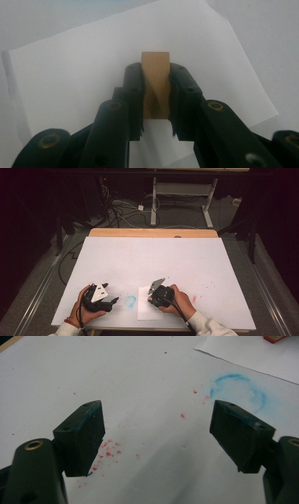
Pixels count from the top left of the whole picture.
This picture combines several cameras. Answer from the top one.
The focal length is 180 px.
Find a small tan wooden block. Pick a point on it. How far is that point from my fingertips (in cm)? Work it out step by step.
Where the fingertips would meet: pixel (153, 83), depth: about 11.2 cm
Small tan wooden block: pixel (155, 82), depth: about 9.1 cm
Forward = object depth - fingertip depth = 9.1 - 11.2 = -2.1 cm
Right of the fingertips: about -0.1 cm
Down from the fingertips: about -0.2 cm
Total distance = sqrt(forward^2 + right^2 + down^2) = sqrt((-2.1)^2 + (-0.1)^2 + (-0.2)^2) = 2.1 cm
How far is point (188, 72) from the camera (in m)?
0.088
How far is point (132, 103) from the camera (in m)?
0.076
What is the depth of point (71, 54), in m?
0.117
